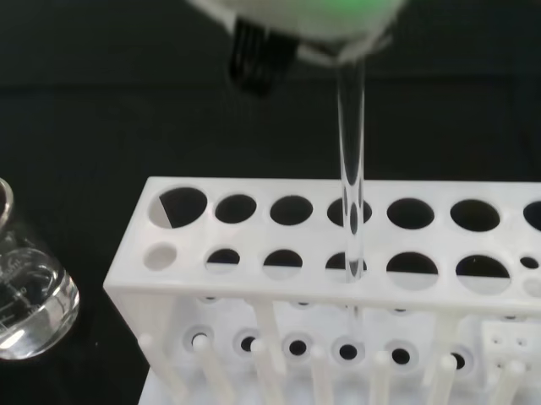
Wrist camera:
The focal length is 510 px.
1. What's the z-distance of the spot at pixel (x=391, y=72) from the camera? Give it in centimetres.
46.7 cm
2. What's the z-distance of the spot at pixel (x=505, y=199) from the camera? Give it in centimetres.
24.3 cm
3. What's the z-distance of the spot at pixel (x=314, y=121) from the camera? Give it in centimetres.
43.5 cm
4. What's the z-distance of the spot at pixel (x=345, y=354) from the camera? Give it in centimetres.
29.1 cm
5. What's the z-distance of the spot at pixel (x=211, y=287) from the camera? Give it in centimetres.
22.9 cm
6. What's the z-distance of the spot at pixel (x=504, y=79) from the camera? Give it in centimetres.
44.1 cm
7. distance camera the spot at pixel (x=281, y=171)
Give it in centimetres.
39.9 cm
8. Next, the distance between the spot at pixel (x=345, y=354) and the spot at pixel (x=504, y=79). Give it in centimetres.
28.8 cm
